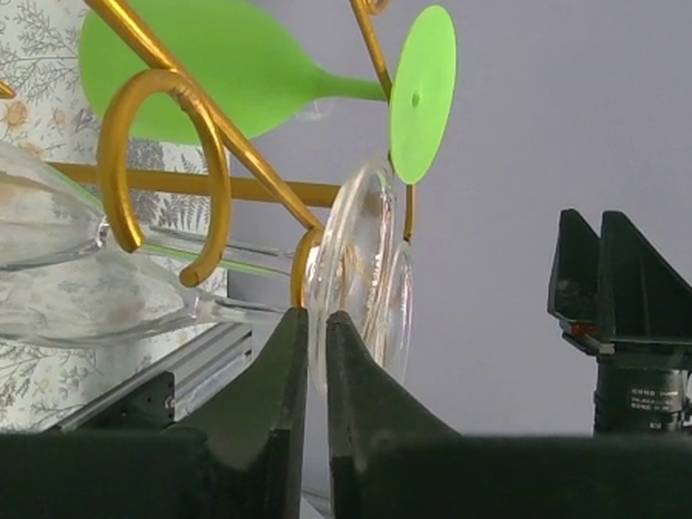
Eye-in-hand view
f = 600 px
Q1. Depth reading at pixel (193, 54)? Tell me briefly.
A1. Somewhere near 27.0 centimeters.

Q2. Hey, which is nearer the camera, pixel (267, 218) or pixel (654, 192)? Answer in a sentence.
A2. The closer one is pixel (654, 192).

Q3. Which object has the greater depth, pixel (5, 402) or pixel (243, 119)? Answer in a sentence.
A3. Pixel (5, 402) is deeper.

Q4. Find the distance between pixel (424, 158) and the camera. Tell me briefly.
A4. Depth: 27.3 centimeters.

